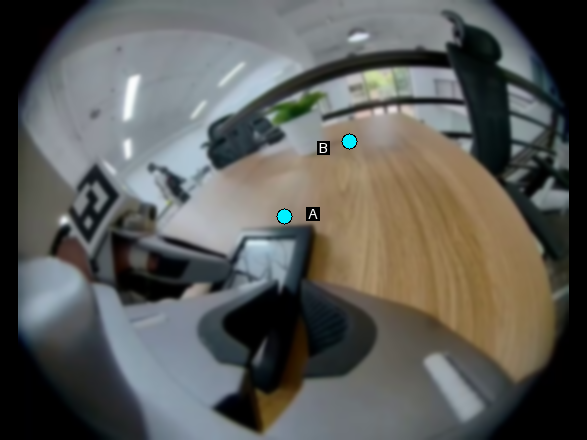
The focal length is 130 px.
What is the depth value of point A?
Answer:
19.5 centimeters
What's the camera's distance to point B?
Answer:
28.4 centimeters
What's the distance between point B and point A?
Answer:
26.2 centimeters
